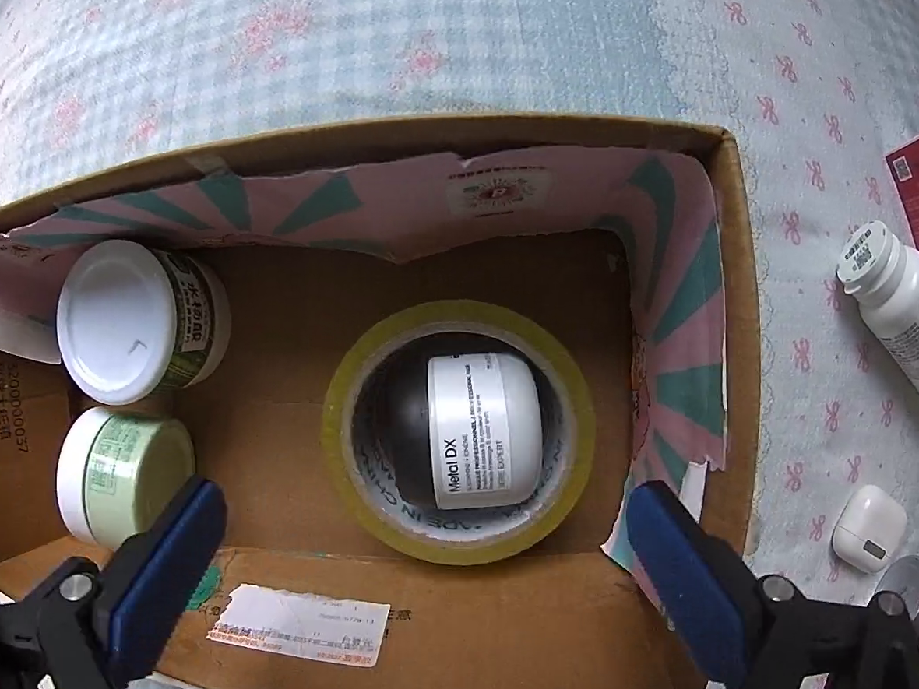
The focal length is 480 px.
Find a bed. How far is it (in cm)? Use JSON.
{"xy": [421, 11], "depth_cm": 18.9}
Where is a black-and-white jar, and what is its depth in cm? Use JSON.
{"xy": [473, 430], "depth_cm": 14.5}
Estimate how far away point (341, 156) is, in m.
0.11
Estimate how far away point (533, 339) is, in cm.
15.3
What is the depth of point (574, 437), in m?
0.15
